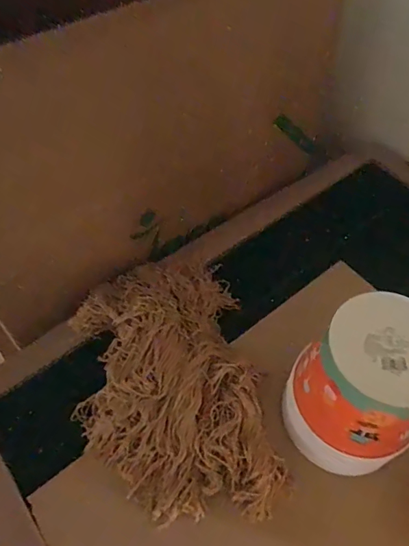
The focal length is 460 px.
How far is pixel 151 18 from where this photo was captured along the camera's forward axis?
21.82 inches

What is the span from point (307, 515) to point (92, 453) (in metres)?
0.288

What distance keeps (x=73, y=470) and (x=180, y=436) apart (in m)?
0.151

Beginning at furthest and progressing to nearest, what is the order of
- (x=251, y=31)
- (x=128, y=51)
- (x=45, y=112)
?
(x=251, y=31) → (x=128, y=51) → (x=45, y=112)

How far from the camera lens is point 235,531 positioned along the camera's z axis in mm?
560

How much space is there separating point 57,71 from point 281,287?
0.502 meters

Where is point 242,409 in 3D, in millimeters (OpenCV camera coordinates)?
(49, 176, 591)

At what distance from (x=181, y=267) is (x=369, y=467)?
15.66 inches

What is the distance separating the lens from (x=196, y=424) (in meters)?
0.587

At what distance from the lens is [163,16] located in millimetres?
567

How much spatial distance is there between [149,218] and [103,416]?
0.990ft

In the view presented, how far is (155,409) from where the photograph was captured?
23.41 inches

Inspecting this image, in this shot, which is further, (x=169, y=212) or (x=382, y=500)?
(x=169, y=212)

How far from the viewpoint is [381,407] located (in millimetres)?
440

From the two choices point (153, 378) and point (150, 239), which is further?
point (150, 239)

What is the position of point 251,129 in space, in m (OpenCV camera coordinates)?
(0.079, -0.244, 0.776)

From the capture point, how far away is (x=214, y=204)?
0.796 metres

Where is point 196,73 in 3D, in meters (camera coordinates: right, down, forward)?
(-0.012, -0.284, 0.654)

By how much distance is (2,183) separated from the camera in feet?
1.569

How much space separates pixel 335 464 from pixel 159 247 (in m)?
0.415

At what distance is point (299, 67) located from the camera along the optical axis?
0.756m

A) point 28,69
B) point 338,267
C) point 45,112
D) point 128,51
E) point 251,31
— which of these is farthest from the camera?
point 338,267

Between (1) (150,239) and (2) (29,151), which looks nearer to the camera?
(2) (29,151)
